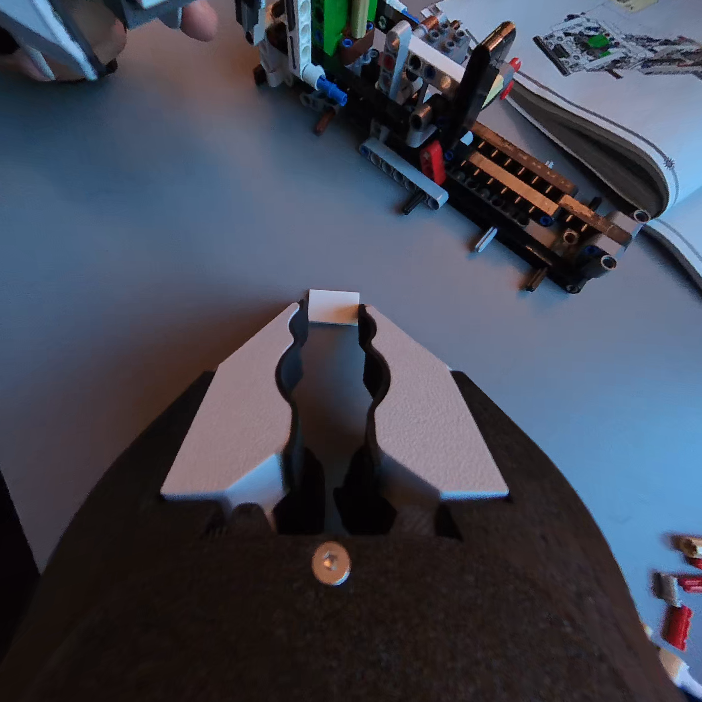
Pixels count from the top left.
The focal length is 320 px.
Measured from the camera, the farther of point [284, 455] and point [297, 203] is point [297, 203].
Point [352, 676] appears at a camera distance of 4.1 cm.
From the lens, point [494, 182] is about 15.8 cm away.
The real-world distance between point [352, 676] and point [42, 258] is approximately 20.0 cm.
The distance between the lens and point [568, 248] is 16.5 cm.
